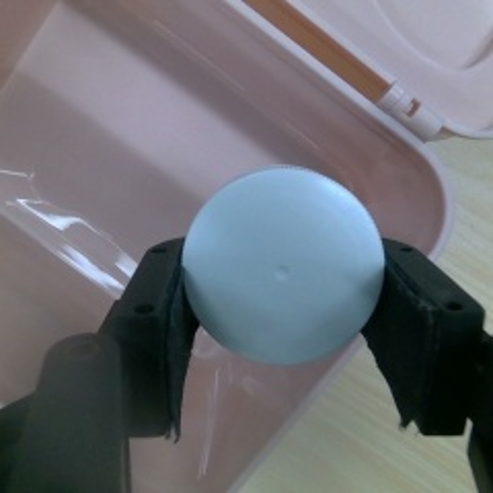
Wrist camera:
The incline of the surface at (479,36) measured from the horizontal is 27 degrees.
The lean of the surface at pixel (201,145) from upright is 88 degrees.
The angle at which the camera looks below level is 81 degrees.
